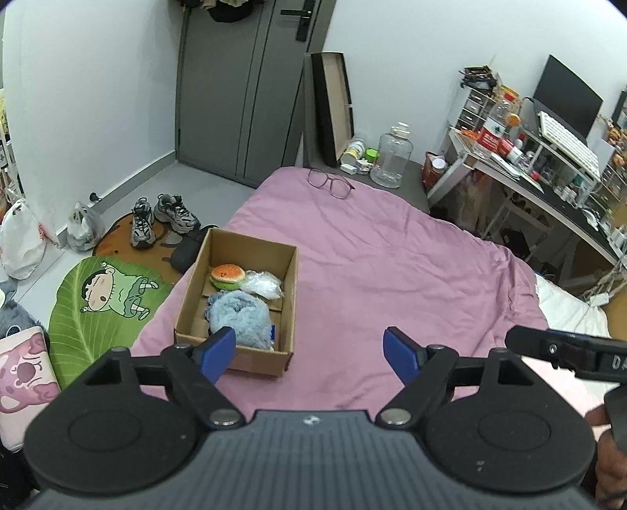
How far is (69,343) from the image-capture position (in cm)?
71.2

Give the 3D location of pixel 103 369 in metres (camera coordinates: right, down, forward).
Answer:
(-0.067, 0.035, 0.072)

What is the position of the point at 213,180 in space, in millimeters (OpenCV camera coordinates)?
(-553, -461, 1555)

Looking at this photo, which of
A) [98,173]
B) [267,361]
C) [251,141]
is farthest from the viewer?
[251,141]

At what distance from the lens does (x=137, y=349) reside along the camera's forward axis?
0.381 metres

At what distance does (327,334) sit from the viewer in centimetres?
48.7

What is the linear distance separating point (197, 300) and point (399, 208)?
59.9 cm

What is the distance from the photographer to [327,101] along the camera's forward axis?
85.0cm

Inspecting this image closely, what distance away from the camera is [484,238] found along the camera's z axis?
1136mm

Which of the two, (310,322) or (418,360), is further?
(310,322)

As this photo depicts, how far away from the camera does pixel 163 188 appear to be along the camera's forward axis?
55.78 inches

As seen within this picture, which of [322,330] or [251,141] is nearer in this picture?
[322,330]

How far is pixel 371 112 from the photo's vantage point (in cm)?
114.9

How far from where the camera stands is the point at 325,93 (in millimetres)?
831

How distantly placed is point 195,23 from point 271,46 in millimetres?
480

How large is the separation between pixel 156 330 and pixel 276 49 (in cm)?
125.9

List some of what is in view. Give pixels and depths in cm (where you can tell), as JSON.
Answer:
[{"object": "pink bedspread", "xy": [391, 266], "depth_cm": 63.6}, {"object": "water jug", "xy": [391, 160]}, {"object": "burger plush", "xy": [226, 274], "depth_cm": 46.8}, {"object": "clear plastic bag", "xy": [264, 283]}, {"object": "fluffy blue plush", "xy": [243, 320], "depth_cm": 37.4}, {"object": "leaf-shaped rug", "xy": [106, 298], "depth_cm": 88.1}]

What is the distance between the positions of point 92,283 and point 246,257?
84.8 cm
